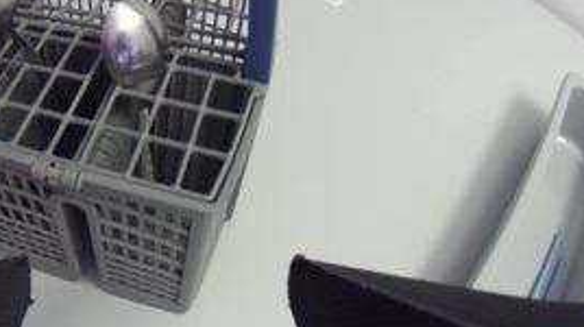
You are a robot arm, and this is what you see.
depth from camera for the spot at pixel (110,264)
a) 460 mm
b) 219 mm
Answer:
b) 219 mm
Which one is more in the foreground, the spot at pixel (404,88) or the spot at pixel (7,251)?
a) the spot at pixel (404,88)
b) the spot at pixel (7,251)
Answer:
b) the spot at pixel (7,251)
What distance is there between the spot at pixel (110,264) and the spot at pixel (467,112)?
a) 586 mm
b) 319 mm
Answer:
b) 319 mm
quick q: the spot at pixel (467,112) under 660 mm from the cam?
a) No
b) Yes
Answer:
b) Yes
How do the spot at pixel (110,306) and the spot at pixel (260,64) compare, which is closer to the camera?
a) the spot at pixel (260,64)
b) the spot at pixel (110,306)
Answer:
a) the spot at pixel (260,64)
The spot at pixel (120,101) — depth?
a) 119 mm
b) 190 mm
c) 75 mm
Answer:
b) 190 mm
